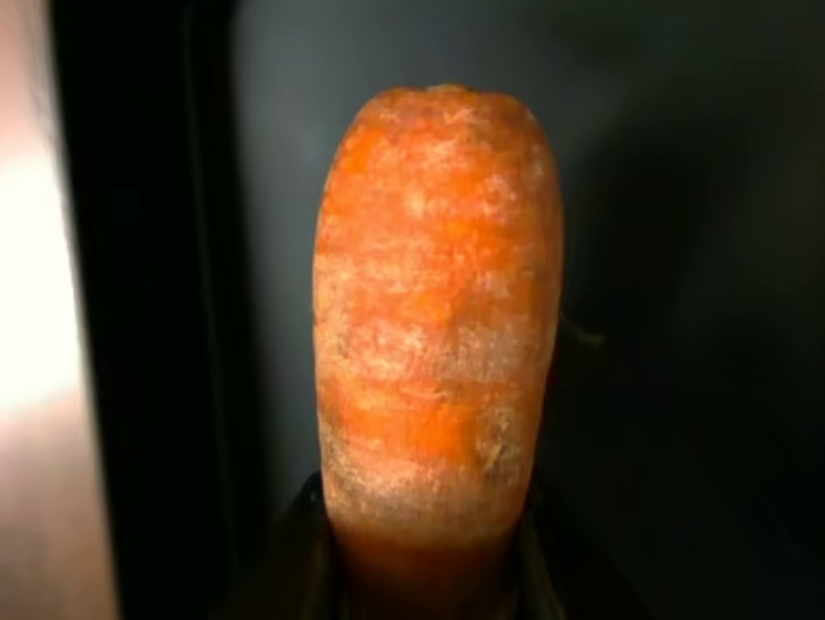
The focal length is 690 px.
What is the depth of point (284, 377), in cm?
16.8
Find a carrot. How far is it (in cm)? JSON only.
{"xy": [439, 228], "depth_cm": 6.9}
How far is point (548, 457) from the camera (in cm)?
16.8
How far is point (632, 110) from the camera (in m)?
0.158
